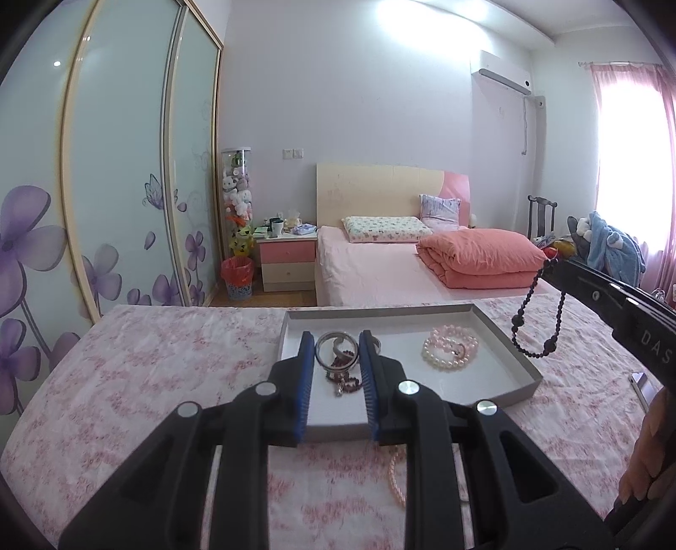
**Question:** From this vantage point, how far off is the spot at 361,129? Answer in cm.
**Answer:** 201.5 centimetres.

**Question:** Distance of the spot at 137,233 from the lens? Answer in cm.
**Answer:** 97.2 centimetres.

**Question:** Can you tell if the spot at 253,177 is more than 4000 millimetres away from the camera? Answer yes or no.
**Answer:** No.

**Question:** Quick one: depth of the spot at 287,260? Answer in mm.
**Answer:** 2011 millimetres.

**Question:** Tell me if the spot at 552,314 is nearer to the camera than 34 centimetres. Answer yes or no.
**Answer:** No.

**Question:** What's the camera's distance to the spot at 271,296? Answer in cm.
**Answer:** 202.6 centimetres.

